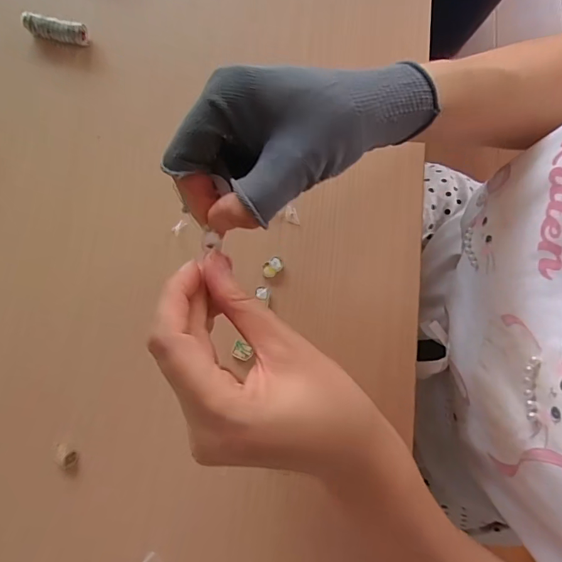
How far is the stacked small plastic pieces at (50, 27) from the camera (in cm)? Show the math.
Opposite edges: (21, 23), (89, 37)
Real size: about 5.4 cm
Apparent size = sqrt((89 - 21)^2 + (37 - 23)^2) = 69 px
Focal length: about 420 px
Depth = focal length * real size / apparent size = 420 * 5.4 / 69 = 32.9 cm
